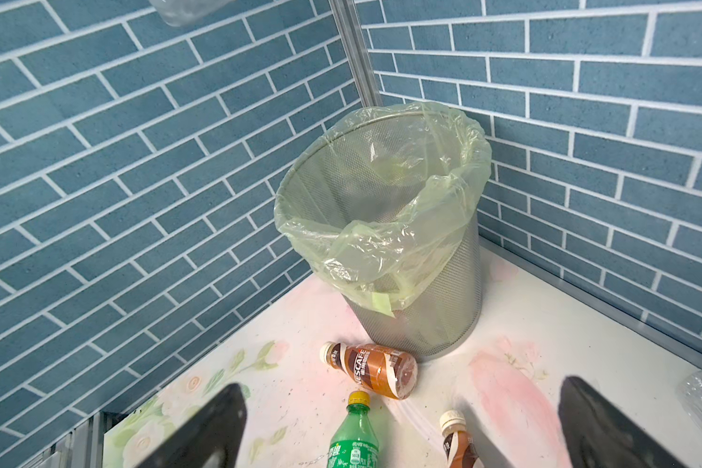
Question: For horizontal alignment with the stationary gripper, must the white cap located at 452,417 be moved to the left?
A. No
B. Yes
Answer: B

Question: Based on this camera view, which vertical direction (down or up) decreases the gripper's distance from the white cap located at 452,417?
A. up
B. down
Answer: B

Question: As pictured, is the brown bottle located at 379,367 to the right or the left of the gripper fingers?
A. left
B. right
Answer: A

